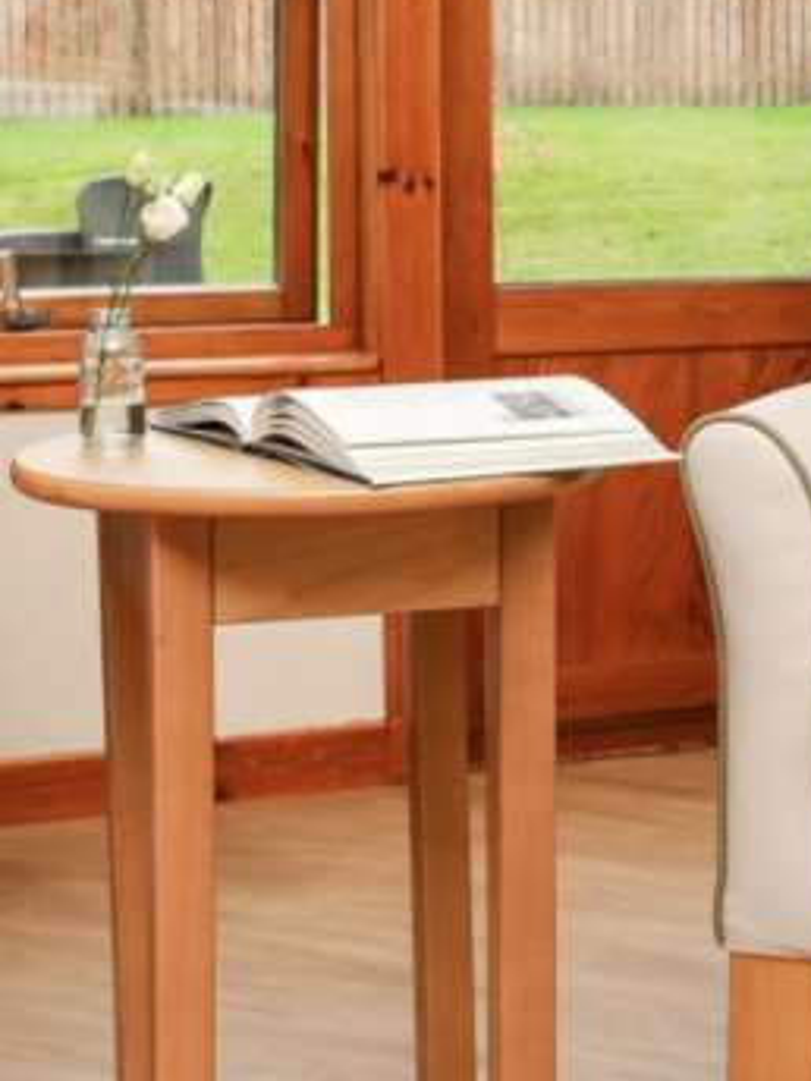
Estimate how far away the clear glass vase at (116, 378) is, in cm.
211.1
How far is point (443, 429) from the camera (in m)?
1.99
